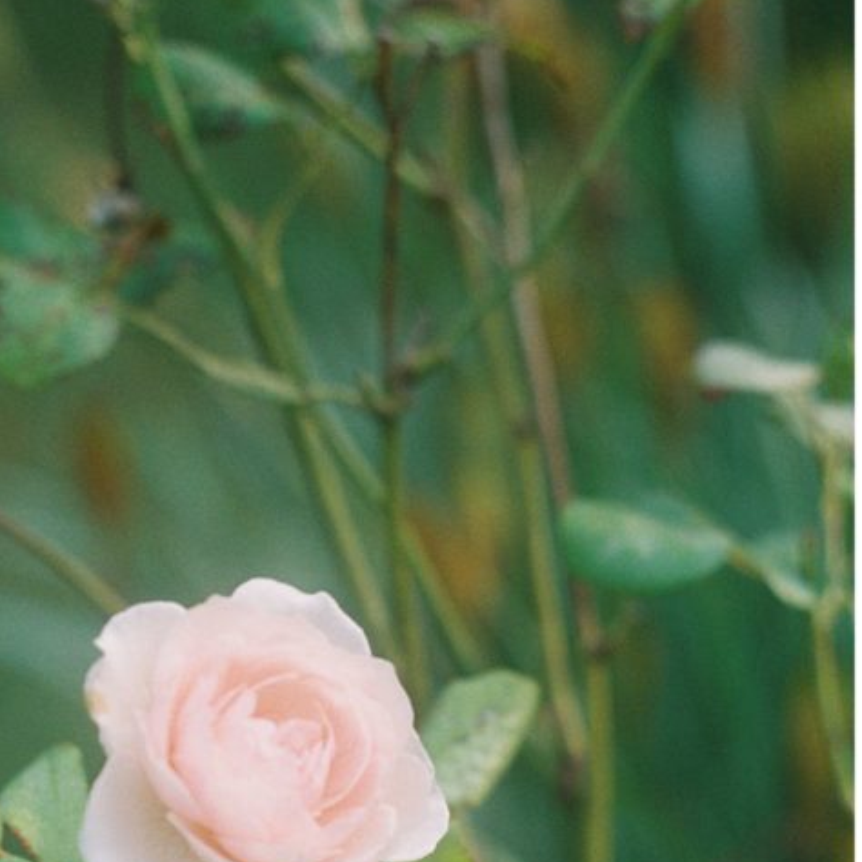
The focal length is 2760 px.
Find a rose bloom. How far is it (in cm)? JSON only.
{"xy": [253, 761], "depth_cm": 46.1}
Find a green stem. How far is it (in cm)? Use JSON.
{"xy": [266, 331], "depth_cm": 58.3}
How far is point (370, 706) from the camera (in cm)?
47.4
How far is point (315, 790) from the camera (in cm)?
46.5
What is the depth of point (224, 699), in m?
0.468
